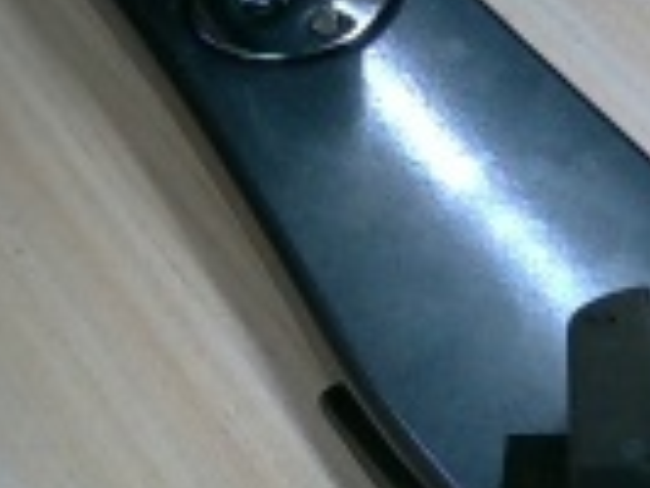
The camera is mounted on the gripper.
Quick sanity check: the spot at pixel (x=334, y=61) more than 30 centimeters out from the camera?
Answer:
No
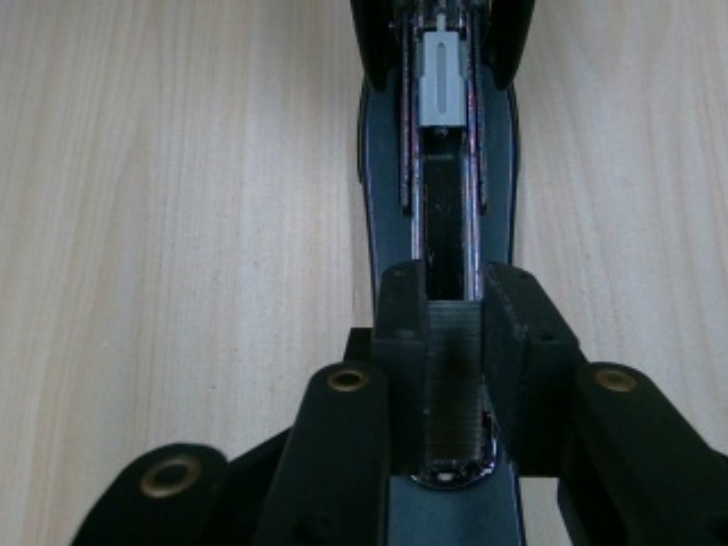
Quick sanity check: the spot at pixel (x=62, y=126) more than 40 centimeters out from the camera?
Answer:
No
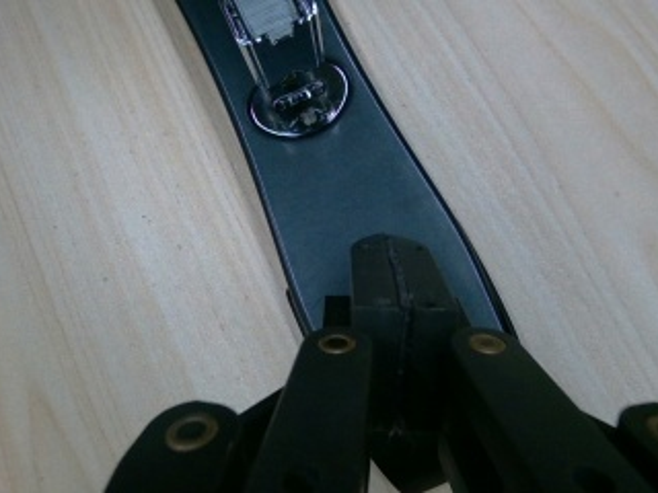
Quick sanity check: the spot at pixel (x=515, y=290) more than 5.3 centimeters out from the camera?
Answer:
Yes
